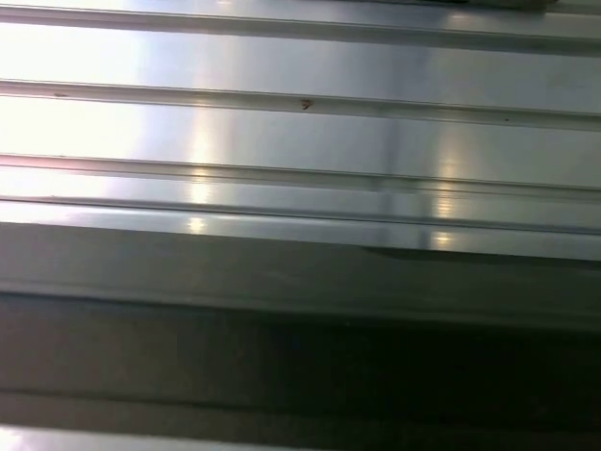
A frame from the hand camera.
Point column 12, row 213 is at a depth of 22 cm.
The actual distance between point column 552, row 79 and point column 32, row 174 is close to 29 cm.
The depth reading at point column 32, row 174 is 21 cm.
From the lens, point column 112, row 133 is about 21 cm away.
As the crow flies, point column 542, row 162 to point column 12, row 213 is 30 cm.
